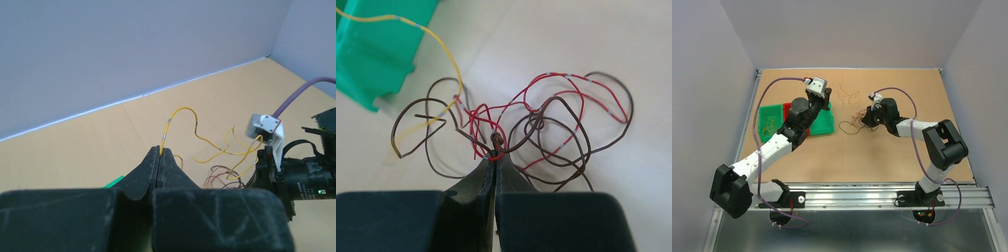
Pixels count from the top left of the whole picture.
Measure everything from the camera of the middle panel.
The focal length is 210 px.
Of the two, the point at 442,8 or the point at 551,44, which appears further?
the point at 442,8

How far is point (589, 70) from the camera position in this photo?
0.173 metres

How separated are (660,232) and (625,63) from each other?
128mm

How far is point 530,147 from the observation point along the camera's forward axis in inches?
7.20

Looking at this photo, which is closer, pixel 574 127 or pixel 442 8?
pixel 574 127

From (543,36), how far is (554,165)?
0.381 ft

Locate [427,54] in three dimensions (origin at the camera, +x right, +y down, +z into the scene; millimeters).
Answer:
(-87, -81, 230)

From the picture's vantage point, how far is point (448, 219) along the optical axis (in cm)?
3.7

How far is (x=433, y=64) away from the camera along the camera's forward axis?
225mm

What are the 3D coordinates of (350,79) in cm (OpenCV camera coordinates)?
(-13.5, -4.2, 17.9)

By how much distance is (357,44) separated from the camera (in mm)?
171

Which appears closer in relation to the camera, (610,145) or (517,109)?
(610,145)

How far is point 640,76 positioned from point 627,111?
2.9 cm

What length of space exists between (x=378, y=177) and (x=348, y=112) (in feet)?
0.318

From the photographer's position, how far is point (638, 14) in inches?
6.48

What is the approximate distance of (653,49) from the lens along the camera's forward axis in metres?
0.159

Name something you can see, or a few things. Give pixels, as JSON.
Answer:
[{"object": "yellow wire", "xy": [441, 39]}]

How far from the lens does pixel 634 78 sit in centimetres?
16.2
